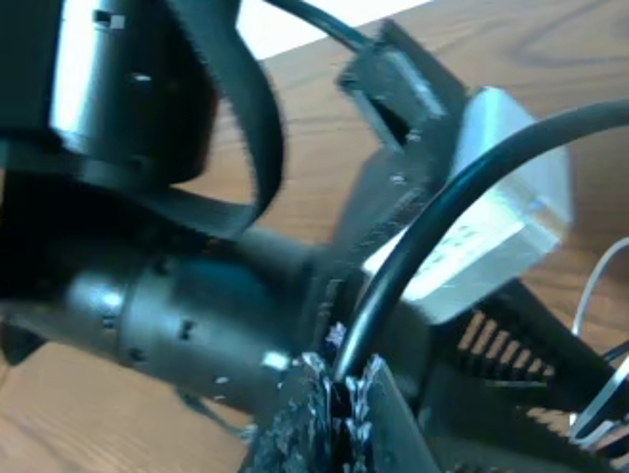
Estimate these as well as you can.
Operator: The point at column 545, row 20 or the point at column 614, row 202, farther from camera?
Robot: It's the point at column 545, row 20.
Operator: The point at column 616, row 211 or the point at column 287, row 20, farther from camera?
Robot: It's the point at column 287, row 20.
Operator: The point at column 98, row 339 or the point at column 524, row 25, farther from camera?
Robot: It's the point at column 524, row 25.
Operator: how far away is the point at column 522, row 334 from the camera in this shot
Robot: It's roughly 199 mm from the lens.
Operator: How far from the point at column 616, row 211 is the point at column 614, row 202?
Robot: Roughly 7 mm in a straight line.
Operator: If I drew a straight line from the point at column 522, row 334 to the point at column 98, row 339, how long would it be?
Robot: Close to 131 mm.
